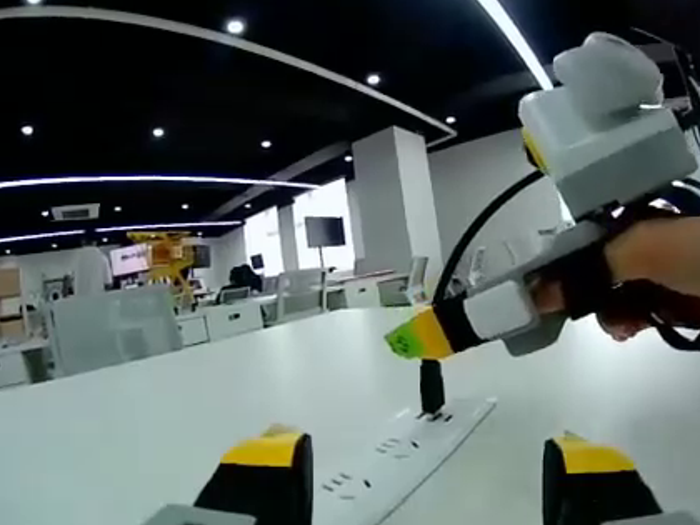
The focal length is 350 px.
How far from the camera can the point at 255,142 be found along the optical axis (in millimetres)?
4456

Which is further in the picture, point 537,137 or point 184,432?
point 184,432

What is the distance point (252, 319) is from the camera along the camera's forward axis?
218.2 centimetres

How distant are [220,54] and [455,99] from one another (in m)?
2.795

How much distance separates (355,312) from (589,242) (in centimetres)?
75.4

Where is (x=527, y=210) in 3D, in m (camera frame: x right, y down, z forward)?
(2.284, -0.693, 4.121)

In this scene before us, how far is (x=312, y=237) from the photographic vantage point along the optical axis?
3.925m

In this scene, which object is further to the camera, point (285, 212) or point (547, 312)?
point (285, 212)

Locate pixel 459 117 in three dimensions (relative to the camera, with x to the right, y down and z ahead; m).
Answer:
(1.432, -2.018, 4.385)

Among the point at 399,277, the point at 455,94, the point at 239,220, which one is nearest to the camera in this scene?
the point at 399,277

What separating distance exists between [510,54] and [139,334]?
147.94 inches

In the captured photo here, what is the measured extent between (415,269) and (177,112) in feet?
10.116

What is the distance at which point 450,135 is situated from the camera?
4.802m

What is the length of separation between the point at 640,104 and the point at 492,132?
548.4 cm

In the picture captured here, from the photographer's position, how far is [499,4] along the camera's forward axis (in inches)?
68.99

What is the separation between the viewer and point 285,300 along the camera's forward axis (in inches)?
93.26

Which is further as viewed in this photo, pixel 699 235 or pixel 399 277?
pixel 399 277

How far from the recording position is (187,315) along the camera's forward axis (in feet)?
6.173

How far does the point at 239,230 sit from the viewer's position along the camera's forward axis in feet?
19.735

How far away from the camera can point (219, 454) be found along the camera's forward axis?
19.9 cm

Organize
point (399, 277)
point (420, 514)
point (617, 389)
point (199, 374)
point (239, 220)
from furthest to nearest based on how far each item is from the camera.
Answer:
point (239, 220) > point (399, 277) > point (199, 374) > point (617, 389) > point (420, 514)

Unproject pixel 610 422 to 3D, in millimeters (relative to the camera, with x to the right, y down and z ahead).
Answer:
(138, 90, 138)

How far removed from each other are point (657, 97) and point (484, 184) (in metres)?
5.125
